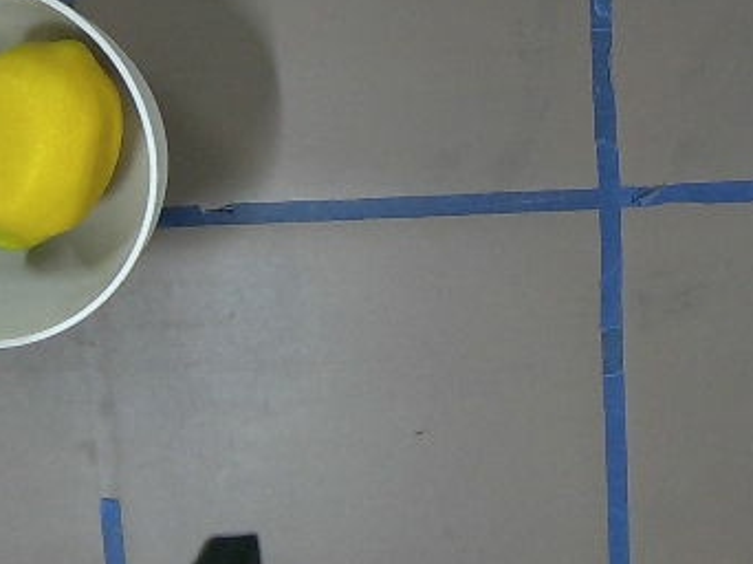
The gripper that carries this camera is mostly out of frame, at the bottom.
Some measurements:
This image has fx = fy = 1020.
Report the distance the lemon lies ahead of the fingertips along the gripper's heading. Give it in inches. Looking down the gripper's axis, the fingertips are behind the lemon by 10.7 inches.
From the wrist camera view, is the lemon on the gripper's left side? yes
